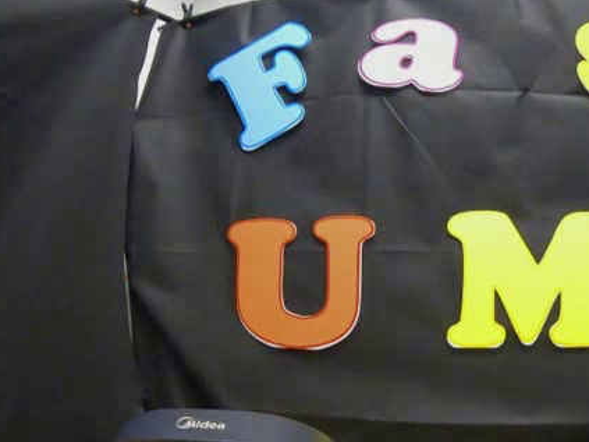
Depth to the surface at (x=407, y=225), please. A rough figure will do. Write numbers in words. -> eighty-four centimetres
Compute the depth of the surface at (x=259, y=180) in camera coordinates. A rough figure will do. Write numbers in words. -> ninety-seven centimetres
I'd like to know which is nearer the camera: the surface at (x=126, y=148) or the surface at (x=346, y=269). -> the surface at (x=346, y=269)
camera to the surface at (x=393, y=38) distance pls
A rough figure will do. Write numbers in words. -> ninety-one centimetres
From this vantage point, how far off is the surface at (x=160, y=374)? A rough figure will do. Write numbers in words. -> ninety-seven centimetres
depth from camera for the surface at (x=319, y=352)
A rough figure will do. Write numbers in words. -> eighty-four centimetres
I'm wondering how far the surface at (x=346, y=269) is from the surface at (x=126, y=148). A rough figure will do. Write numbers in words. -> sixty-four centimetres
